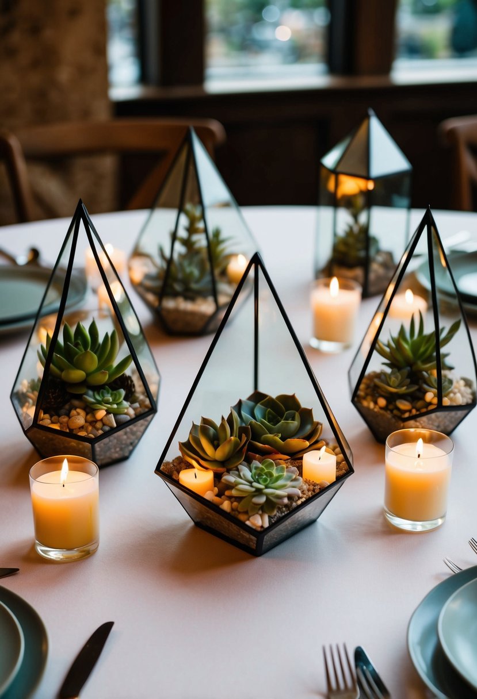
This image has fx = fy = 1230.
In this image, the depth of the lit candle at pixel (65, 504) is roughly 889 millimeters.
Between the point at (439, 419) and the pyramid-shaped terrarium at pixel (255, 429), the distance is 189 millimeters.
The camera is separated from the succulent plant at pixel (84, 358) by 984 millimeters.
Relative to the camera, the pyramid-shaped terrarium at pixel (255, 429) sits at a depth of 939 millimeters.
